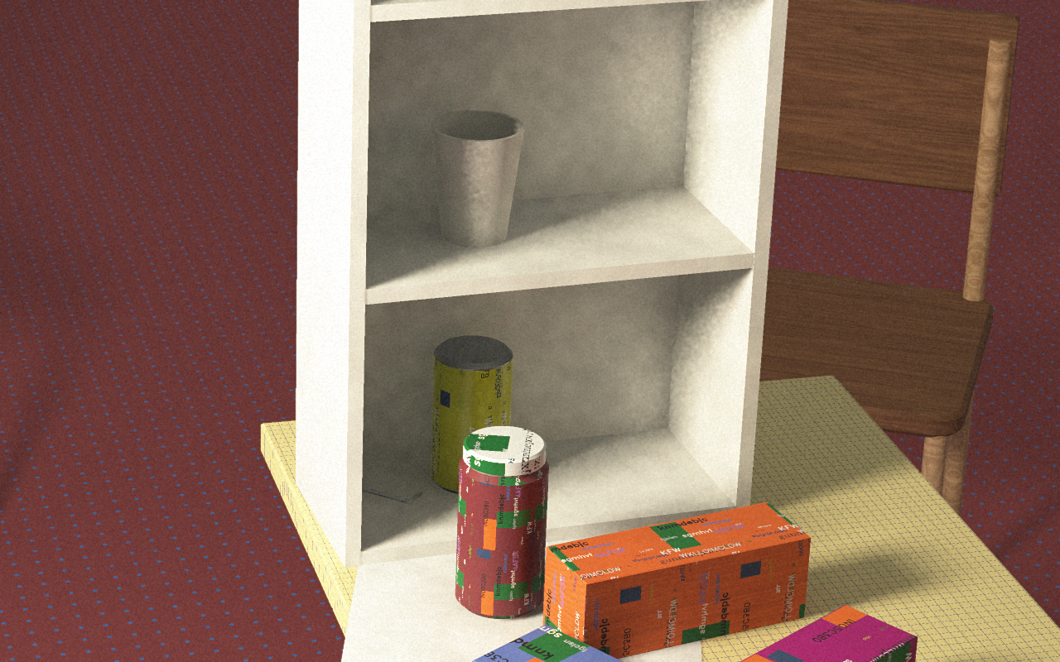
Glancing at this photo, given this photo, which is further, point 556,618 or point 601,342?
point 601,342

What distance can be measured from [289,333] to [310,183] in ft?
8.29

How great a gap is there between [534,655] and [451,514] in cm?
27.1

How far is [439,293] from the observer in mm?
2333

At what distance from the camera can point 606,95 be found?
8.172 ft

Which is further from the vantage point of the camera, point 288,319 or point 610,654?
point 288,319

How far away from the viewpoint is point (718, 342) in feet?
8.22

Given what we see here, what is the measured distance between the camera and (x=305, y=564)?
4165mm

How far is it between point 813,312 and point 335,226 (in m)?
1.65

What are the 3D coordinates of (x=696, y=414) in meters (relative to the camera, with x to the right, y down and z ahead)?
(0.144, 0.072, 2.571)

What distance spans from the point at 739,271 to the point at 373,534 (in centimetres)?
37.1

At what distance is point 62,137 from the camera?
572.7 centimetres

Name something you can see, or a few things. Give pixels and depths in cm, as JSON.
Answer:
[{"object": "cup", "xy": [475, 175], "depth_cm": 236.6}, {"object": "box", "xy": [678, 581], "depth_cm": 228.1}]

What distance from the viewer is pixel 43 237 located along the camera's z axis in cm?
525.4

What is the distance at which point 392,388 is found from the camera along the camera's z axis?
2.54 m

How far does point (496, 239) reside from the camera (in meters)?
2.40

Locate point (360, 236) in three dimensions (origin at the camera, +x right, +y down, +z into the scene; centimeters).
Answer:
(-13.1, -7.3, 229.1)
